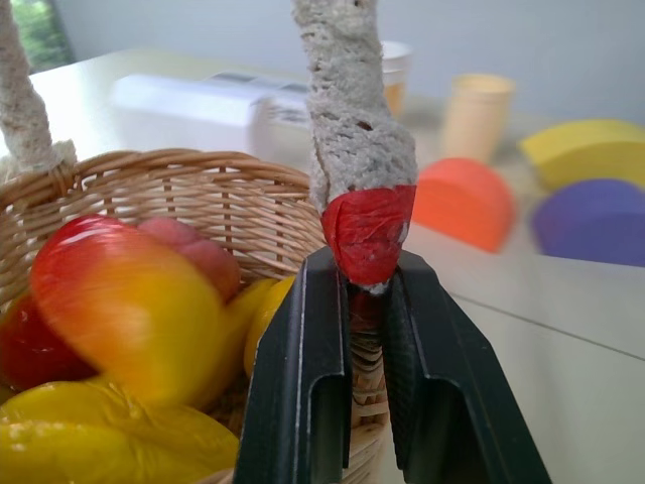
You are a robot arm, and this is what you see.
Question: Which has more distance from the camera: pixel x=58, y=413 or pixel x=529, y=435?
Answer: pixel x=58, y=413

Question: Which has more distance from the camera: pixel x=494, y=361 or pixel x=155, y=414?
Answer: pixel x=155, y=414

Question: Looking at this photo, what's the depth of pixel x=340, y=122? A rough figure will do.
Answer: 0.07 meters

